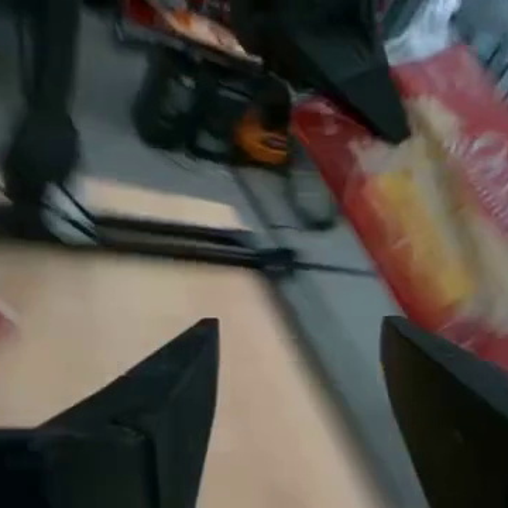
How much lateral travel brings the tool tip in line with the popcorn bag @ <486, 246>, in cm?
8.7 cm to the right
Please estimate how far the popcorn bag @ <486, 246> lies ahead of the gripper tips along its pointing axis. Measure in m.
0.087 m
